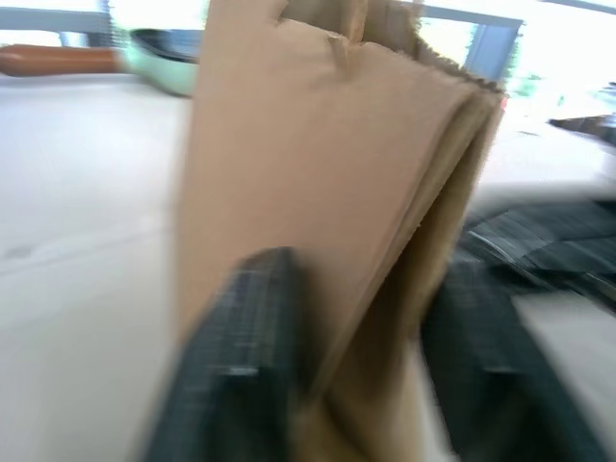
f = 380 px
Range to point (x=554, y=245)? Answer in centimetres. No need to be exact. I'd estimate 8 cm.
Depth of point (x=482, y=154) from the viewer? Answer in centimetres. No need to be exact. About 6 cm.
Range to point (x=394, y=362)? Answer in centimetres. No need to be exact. Somewhere near 8 cm.
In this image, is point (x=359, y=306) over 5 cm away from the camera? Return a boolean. true
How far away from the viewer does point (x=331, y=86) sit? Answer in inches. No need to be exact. Point (x=331, y=86) sits about 3 in away.
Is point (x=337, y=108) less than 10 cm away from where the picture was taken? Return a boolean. true
